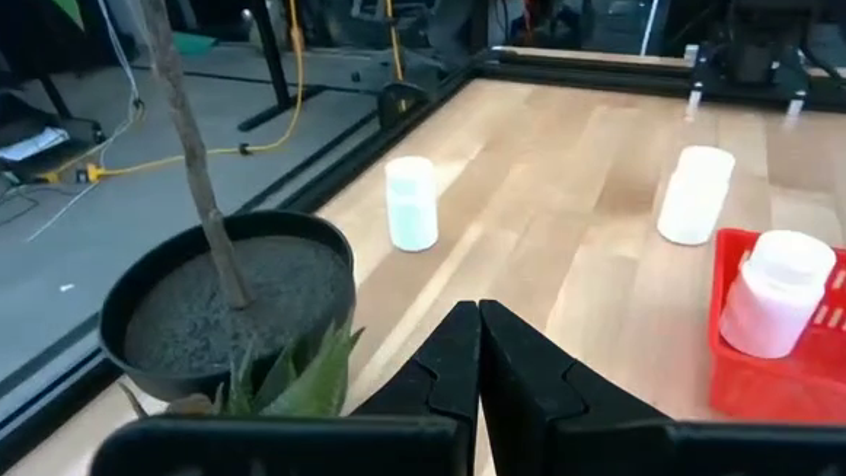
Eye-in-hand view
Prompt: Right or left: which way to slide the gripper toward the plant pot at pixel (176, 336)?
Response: Left.

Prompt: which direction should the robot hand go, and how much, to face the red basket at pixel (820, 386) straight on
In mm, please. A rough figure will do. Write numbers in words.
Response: Right one hundred sixty-six millimetres; down seventy-six millimetres.

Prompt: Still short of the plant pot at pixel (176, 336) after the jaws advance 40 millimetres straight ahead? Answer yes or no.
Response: Yes.

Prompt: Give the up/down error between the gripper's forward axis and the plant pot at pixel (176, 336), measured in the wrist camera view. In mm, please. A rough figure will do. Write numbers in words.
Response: Down fifty-nine millimetres.

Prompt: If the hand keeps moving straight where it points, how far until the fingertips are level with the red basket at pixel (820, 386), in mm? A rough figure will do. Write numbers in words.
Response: Seventy-six millimetres.

